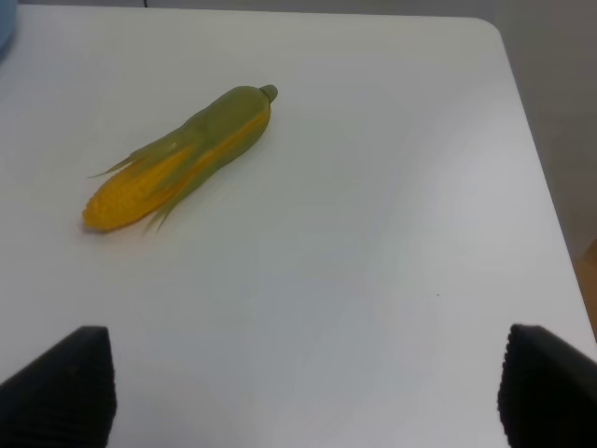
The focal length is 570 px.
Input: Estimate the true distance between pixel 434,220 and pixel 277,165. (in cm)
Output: 14.2 centimeters
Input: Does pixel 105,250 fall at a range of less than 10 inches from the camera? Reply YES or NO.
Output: NO.
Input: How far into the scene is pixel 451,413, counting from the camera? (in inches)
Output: I'd say 14.7 inches.
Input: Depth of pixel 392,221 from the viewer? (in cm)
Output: Somewhere near 46.5 centimeters.
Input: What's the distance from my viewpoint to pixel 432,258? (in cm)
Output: About 44.5 centimeters.
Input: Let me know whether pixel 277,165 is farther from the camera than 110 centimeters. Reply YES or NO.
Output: NO.
